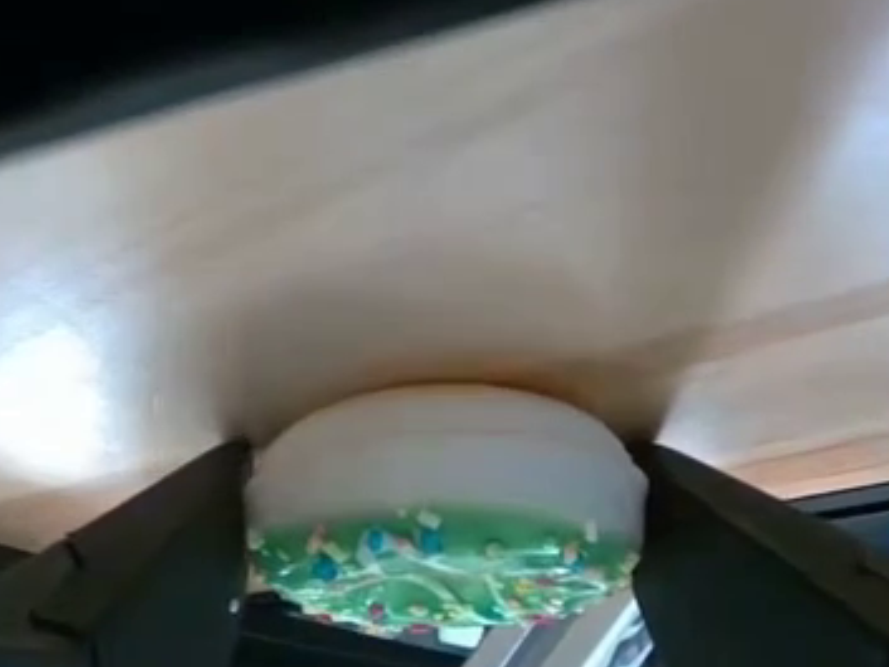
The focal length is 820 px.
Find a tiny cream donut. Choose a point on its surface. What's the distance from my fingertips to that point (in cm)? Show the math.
Where the fingertips would meet: at (444, 478), depth ≈ 11.0 cm
Tiny cream donut: at (444, 499), depth ≈ 8.4 cm
Ahead = object depth − fingertip depth = 8.4 − 11.0 = -2.6 cm
Right of the fingertips ≈ -0.2 cm
Down from the fingertips ≈ -0.2 cm
Distance = √(ahead² + right² + down²) = √((-2.6)² + (-0.2)² + (-0.2)²) = 2.6 cm
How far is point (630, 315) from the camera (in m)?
0.082
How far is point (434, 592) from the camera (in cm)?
8.9
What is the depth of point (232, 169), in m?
0.061
